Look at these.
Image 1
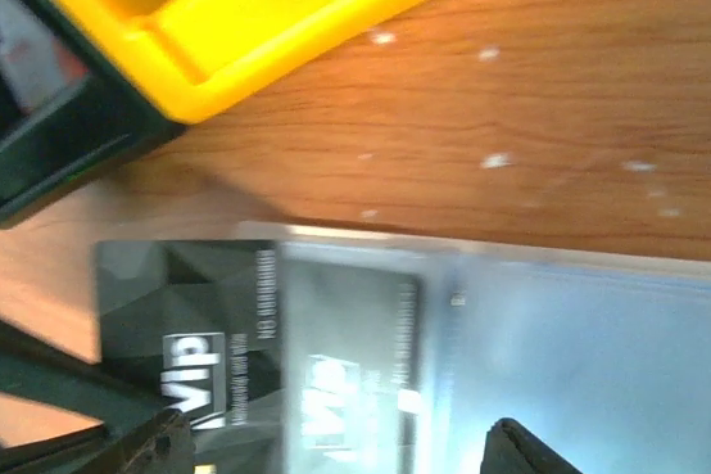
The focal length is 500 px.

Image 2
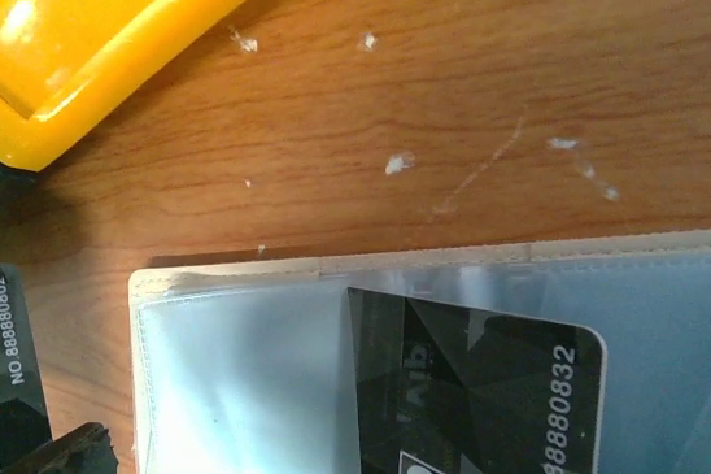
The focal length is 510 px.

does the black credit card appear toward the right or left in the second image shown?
right
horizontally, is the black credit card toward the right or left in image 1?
left
